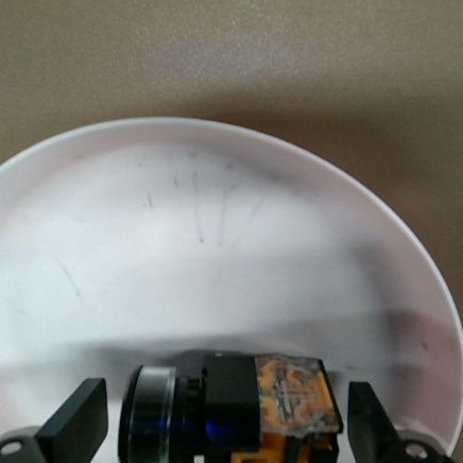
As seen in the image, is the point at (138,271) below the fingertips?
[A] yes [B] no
[B] no
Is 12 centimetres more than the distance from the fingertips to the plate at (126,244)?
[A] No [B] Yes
[B] Yes
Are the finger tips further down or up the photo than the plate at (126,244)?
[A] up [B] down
[B] down
